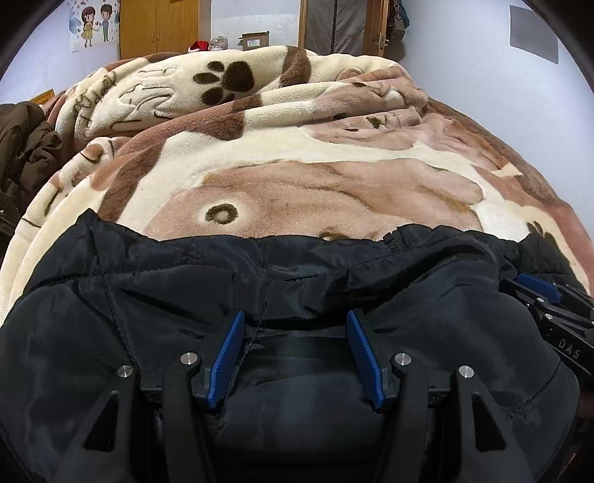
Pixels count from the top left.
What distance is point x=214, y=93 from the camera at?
The range from the camera to point x=214, y=93 is 0.352 metres.
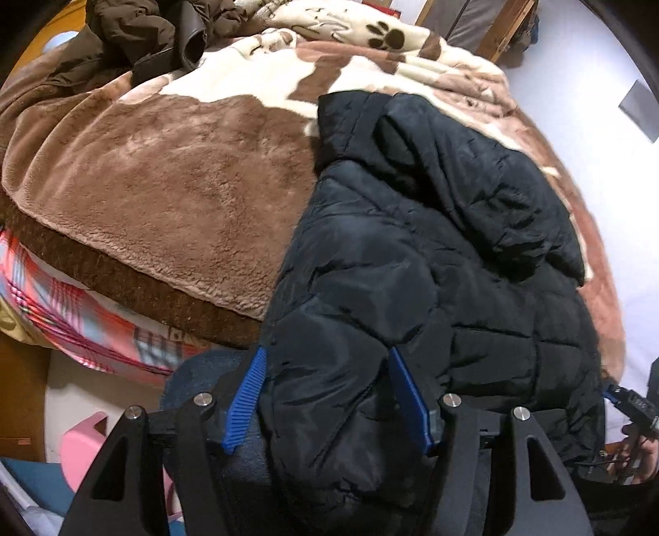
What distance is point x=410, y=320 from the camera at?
The range from the camera to point x=410, y=320 is 0.136 metres.
